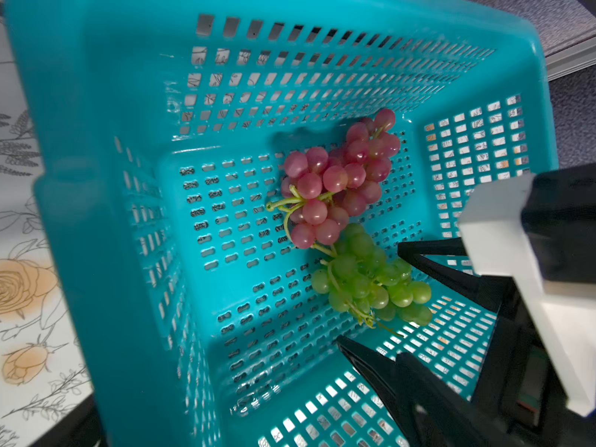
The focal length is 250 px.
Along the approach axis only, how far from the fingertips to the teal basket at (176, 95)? The teal basket at (176, 95) is 7.1cm ahead.
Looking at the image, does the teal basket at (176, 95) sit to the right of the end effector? No
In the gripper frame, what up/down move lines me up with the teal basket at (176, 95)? It's 8.4cm up.
